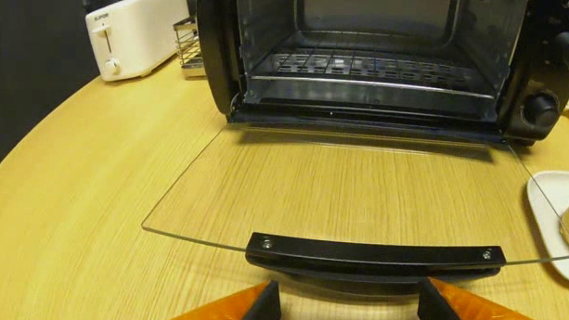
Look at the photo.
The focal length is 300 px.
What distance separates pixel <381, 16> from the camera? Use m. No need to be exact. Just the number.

0.36

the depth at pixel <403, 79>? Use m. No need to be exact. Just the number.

0.27

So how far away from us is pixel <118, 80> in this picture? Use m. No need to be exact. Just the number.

0.45

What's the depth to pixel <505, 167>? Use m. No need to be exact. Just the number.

0.22

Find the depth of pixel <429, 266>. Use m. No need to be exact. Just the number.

0.13

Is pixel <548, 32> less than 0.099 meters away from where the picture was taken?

No.

